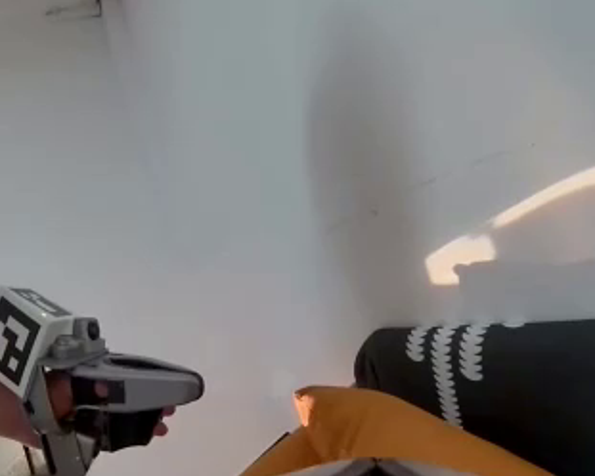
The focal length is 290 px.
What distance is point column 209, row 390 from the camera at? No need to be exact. 48 inches
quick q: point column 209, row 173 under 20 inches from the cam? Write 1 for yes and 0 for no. 0
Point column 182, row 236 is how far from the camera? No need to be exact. 50 inches
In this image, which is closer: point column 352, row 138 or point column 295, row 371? Point column 352, row 138
